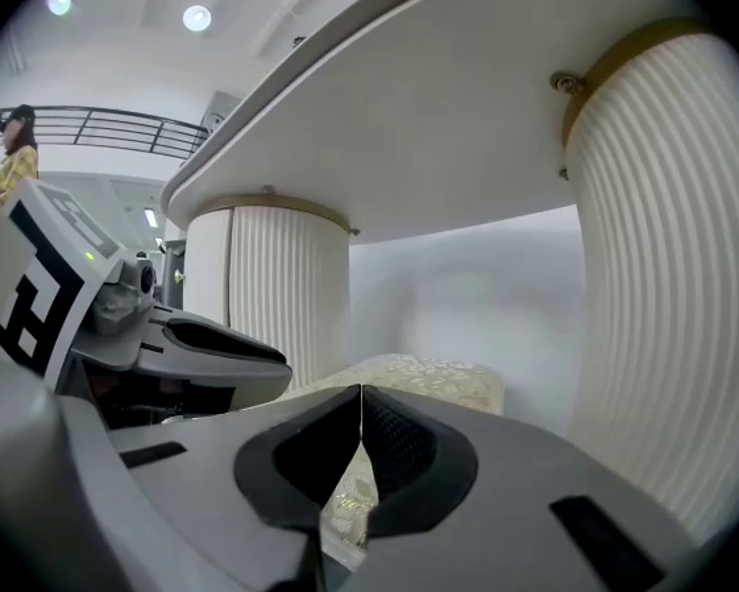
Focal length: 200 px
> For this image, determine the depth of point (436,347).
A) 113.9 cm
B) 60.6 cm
B
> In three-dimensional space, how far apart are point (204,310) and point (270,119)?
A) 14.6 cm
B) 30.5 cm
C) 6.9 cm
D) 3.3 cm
B
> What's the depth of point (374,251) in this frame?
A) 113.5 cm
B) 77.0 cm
B
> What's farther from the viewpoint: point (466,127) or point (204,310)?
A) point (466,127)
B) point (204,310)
B
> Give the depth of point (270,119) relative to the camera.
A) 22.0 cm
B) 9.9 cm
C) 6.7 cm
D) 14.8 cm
D
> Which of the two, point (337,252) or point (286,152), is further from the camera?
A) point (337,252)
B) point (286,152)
A
